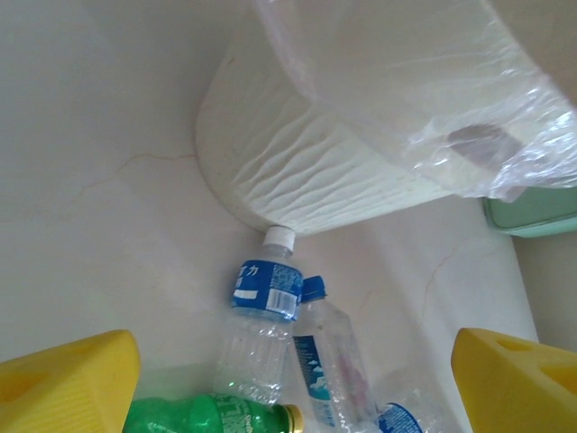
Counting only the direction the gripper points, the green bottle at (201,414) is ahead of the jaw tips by 103 millimetres.
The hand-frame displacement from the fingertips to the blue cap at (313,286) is 22 millimetres right, 154 millimetres down and 233 millimetres forward.
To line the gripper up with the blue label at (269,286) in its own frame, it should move 21 millimetres left and 122 millimetres down.
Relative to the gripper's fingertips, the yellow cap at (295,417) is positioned 3 millimetres right, 234 millimetres down and 142 millimetres forward.
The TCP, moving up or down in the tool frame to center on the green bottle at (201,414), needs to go 175 millimetres down.
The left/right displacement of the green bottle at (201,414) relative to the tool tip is 68 millimetres left.
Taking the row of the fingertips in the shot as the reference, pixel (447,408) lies below it.
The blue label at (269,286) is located 227 millimetres from the end effector's fingertips.
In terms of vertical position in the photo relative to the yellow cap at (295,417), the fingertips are further up.
